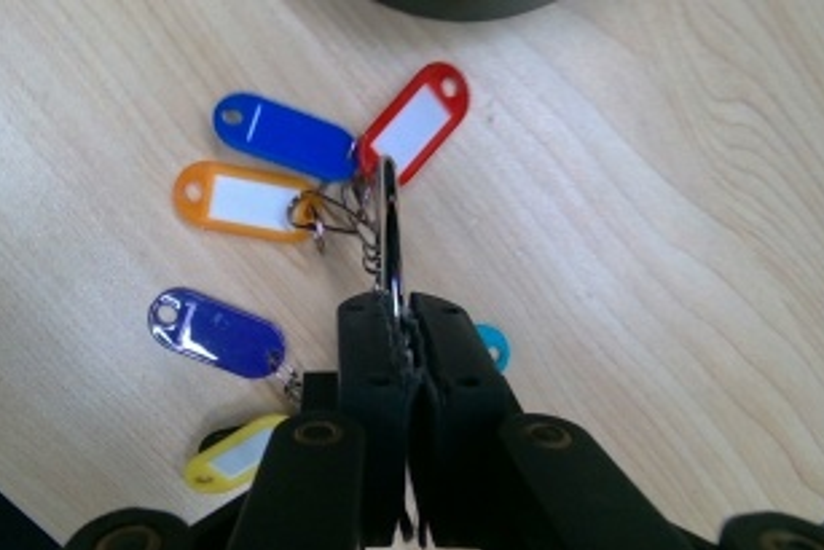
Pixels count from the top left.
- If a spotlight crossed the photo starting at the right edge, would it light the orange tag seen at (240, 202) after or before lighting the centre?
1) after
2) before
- 1) after
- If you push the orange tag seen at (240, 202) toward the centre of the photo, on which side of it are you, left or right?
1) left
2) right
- 1) left
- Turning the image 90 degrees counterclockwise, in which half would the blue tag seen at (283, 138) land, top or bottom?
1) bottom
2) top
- 1) bottom
